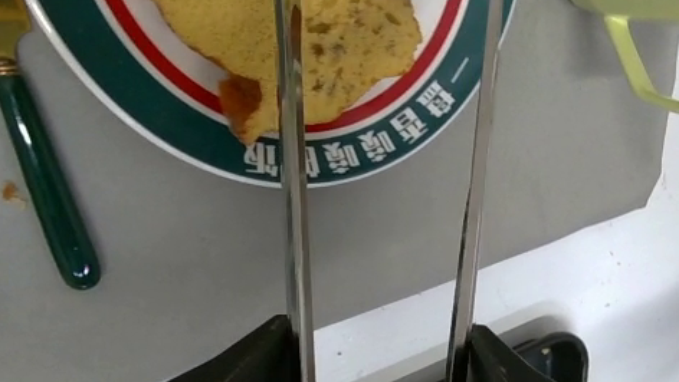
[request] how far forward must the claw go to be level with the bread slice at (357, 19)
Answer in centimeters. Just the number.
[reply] 13
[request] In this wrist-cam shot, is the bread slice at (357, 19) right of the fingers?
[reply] No.
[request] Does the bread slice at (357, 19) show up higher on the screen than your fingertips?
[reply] Yes.
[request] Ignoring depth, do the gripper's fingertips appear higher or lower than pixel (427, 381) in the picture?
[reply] Higher.
